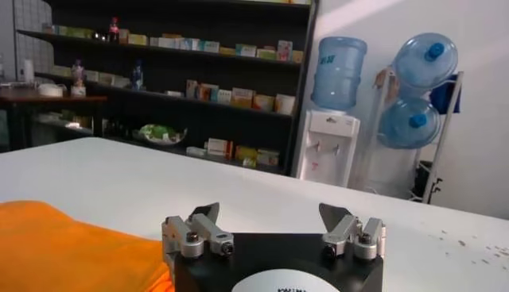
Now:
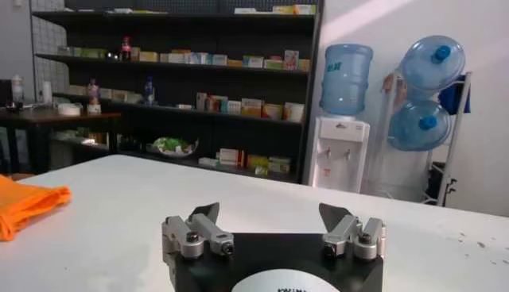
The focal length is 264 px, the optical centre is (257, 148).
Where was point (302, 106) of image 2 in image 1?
[293, 99]
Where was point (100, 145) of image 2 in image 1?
[85, 129]
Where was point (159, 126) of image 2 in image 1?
[146, 112]
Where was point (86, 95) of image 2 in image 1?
[71, 77]
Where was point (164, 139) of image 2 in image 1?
[151, 126]
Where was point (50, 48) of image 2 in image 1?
[34, 25]
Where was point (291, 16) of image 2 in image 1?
[286, 5]
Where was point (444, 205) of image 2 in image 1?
[429, 203]
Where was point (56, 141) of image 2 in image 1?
[39, 123]
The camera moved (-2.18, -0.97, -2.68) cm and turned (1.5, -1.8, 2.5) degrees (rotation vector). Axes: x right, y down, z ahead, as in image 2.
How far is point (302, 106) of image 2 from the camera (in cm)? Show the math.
Match in image 1: (293, 99)
Lens distortion: small
With the camera's turn undone = (293, 99) rotated by (-1.5, 1.8, -2.5) degrees = (299, 104)
Disparity in x = 299 - 302 = -3 px, too small to triangulate
Estimated depth: about 160.6 cm
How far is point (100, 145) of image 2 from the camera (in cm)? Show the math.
Match in image 1: (85, 129)
Lens distortion: small
With the camera's turn undone = (85, 129) rotated by (-1.5, 1.8, -2.5) degrees = (96, 143)
Disparity in x = 96 - 100 = -4 px, too small to triangulate
Estimated depth: about 214.4 cm
